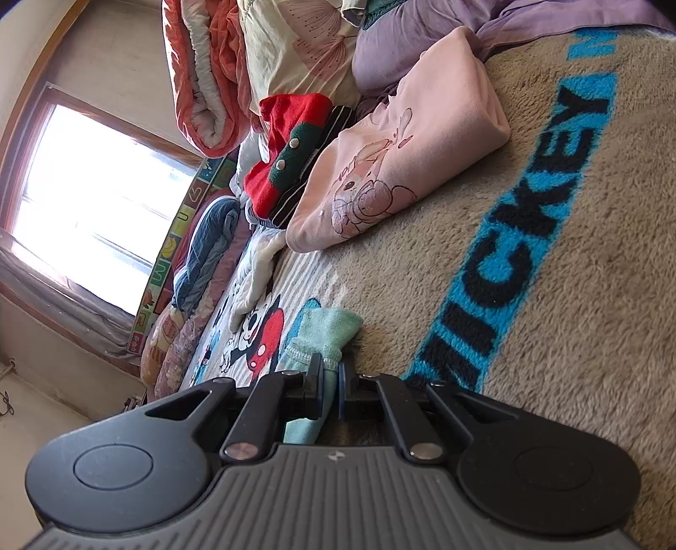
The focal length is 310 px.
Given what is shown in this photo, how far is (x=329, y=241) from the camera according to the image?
0.230 metres

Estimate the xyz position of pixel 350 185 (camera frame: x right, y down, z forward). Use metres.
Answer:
(0.011, -0.065, 0.200)

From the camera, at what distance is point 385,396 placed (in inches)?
3.11

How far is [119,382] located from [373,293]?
2427mm

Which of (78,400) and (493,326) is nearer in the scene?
(493,326)

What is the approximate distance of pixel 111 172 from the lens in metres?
1.477

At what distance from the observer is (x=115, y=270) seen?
1660 millimetres

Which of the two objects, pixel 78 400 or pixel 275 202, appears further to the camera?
pixel 78 400

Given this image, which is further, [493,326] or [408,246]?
[408,246]

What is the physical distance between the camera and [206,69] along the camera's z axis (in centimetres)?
56.6

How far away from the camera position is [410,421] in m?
0.068

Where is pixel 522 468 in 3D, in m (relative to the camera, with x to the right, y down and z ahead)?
(0.037, 0.036, 0.046)

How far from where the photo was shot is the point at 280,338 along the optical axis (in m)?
0.275

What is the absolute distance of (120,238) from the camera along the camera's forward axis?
5.360 feet

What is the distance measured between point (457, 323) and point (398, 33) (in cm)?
30.2

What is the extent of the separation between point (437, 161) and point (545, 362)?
0.336 ft

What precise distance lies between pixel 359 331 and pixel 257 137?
42.26 inches

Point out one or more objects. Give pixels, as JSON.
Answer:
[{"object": "window", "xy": [85, 203]}]
